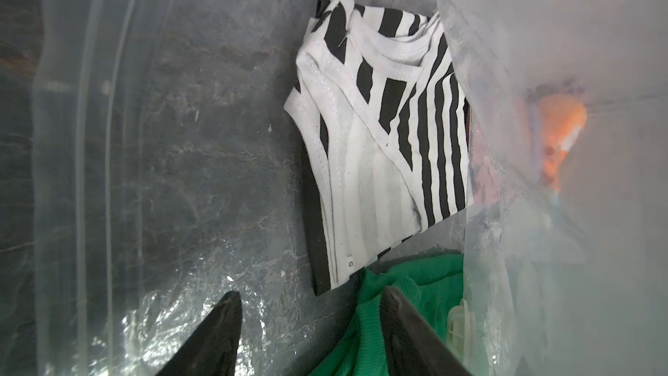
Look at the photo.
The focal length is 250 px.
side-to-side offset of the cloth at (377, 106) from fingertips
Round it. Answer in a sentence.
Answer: The TCP must translate sideways to align with the cloth at (377, 106), by 0.05 m to the right.
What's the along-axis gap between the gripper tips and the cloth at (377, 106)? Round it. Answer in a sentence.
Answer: The cloth at (377, 106) lies ahead of the gripper tips, along the gripper axis, by 0.12 m.
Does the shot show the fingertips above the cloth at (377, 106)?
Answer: No.
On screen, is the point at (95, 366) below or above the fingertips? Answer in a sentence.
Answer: The point at (95, 366) appears below the fingertips in the picture.
